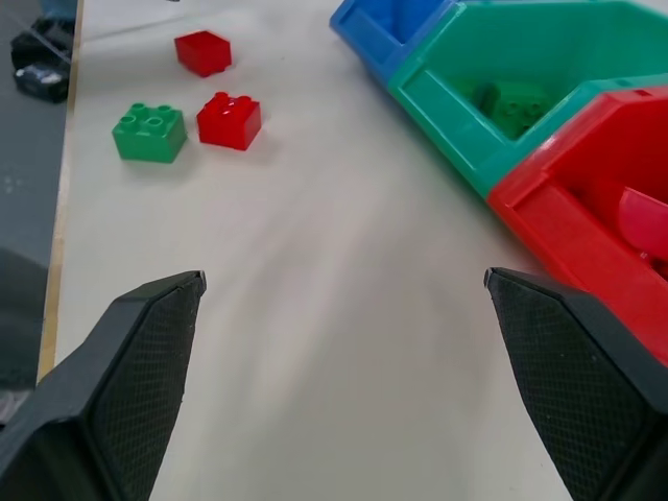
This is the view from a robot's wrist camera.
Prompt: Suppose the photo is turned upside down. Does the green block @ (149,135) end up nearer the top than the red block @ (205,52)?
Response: yes

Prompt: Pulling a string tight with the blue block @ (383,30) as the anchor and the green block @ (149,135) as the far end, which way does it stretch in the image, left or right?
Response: left

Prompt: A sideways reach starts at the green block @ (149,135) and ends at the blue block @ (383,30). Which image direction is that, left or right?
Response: right

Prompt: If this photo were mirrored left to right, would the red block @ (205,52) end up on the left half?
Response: no

